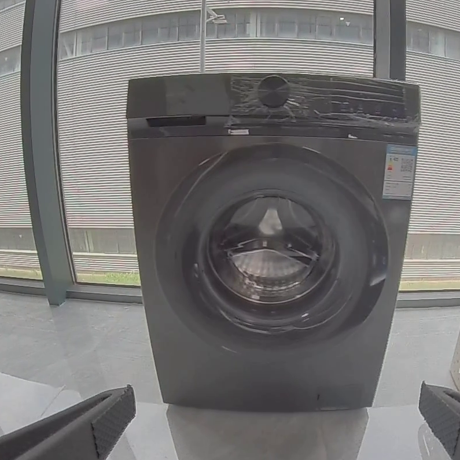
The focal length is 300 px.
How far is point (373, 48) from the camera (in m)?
1.075
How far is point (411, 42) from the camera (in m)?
1.053
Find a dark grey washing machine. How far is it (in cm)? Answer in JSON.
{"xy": [272, 189], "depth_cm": 58.6}
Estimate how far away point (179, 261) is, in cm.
60.3
